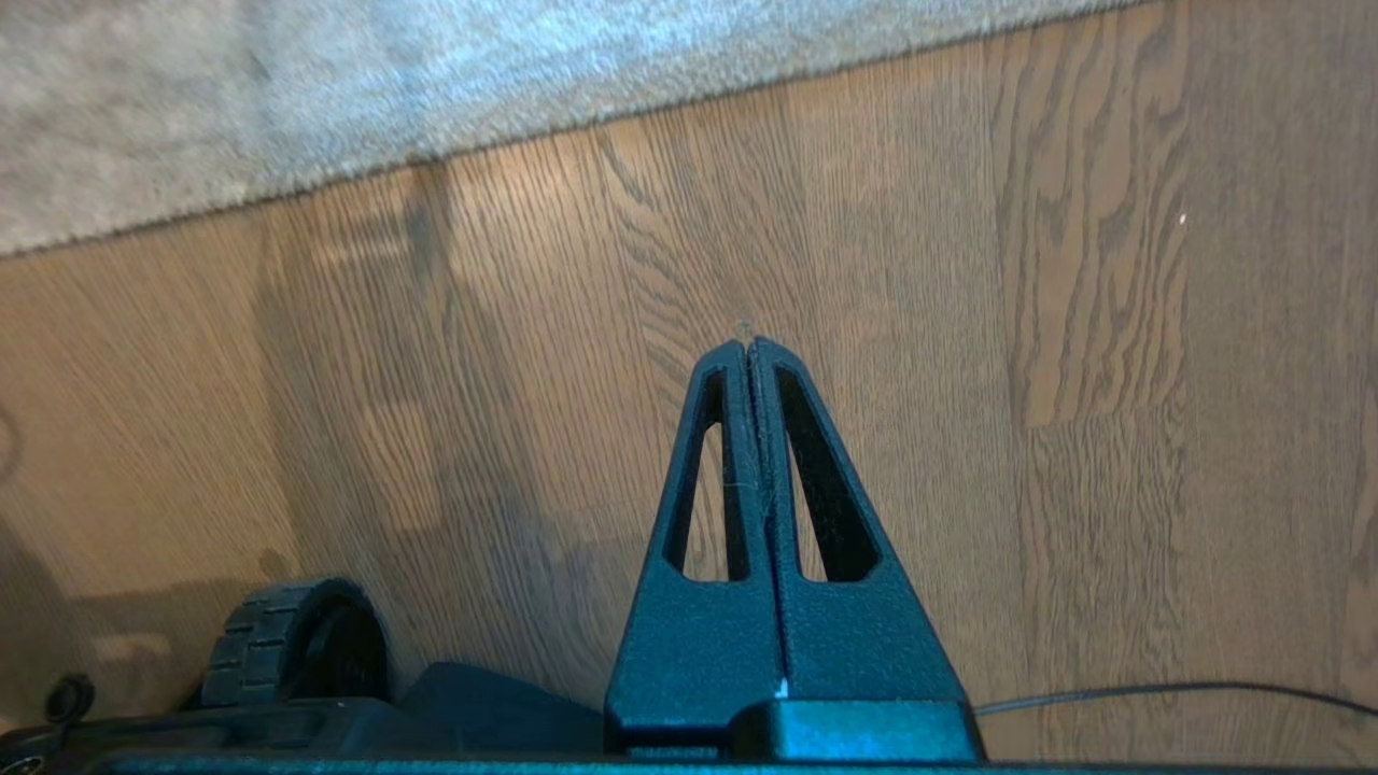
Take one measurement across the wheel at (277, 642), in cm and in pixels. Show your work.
Physical span ≈ 12.1 cm
Endpoints: (215, 645), (383, 637)
Span in the image = √((383 - 215)² + (645 - 637)²) = 168 px
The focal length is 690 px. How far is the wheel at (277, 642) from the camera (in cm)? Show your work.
Depth = focal length · physical span / span in the image = 690 · 12.1 / 168 = 49.7 cm
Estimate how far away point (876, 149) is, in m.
0.45
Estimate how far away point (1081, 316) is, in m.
0.48
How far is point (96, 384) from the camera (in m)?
0.51
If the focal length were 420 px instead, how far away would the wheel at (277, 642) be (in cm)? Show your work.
Depth = focal length · physical span / span in the image = 420 · 12.1 / 168 = 30.2 cm
